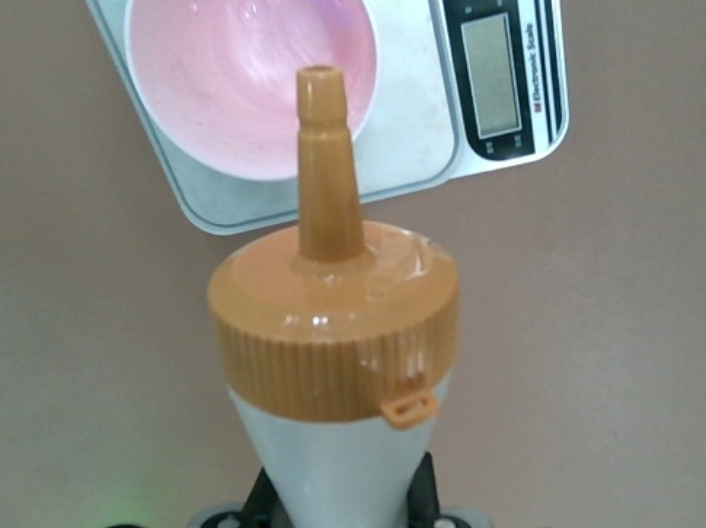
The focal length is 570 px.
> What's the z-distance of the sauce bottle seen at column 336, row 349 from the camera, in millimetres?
Approximately 97 millimetres.
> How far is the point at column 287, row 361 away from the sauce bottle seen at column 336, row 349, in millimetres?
Approximately 9 millimetres.
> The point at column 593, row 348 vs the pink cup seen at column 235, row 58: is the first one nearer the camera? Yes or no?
No.
